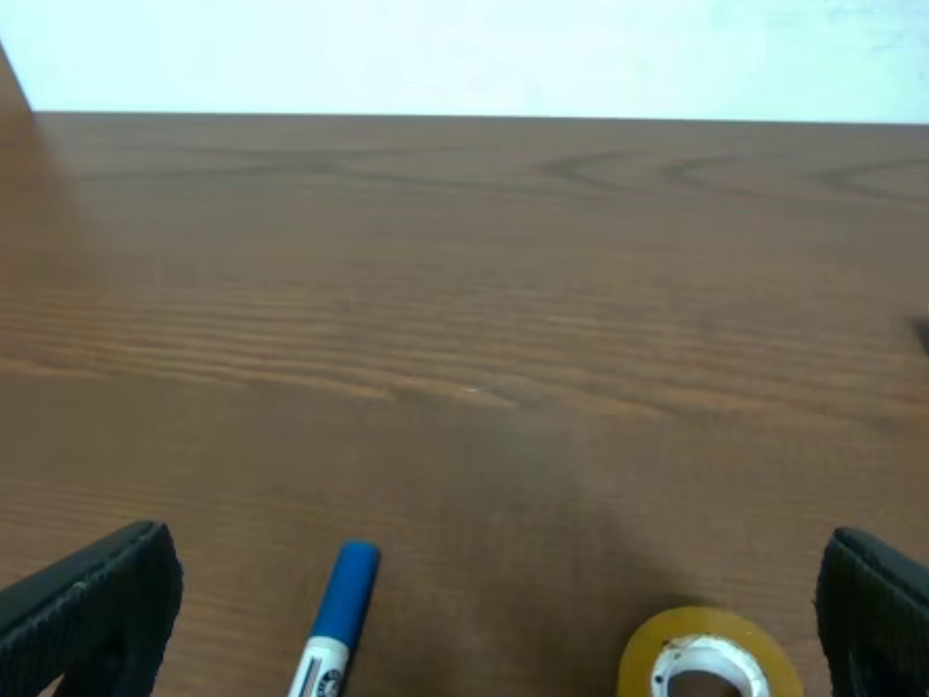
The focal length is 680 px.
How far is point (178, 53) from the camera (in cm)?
59.8
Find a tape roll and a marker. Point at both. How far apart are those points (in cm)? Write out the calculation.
Tape roll: at (704, 639), depth ≈ 21.8 cm
Marker: at (337, 628), depth ≈ 23.1 cm
Offset in the image plane ≈ 12.1 cm
Depth offset = 23.1 - 21.8 = 1.3 cm
Straight-line distance = √(offset in the image plane² + depth offset²) = √(12.1² + 1.3²) = 12.2 cm
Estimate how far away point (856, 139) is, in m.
0.53
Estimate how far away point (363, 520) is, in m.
0.28
